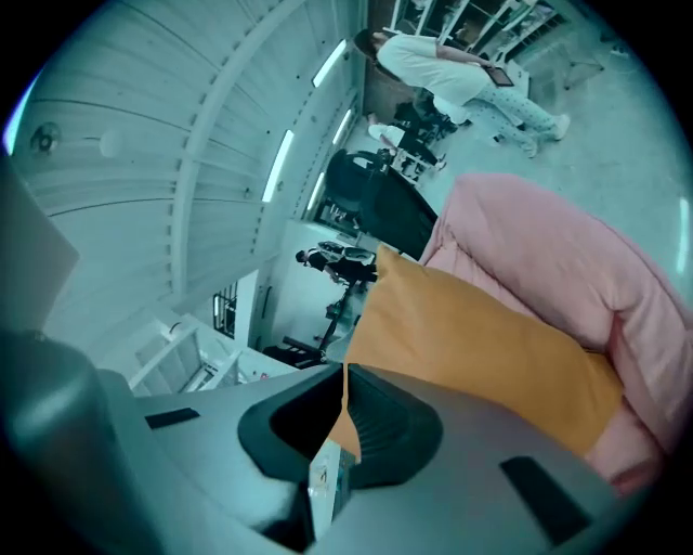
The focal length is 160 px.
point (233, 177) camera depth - 1.8 metres
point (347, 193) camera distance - 0.5 metres
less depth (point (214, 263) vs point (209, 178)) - point (209, 178)
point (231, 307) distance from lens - 4.0 metres
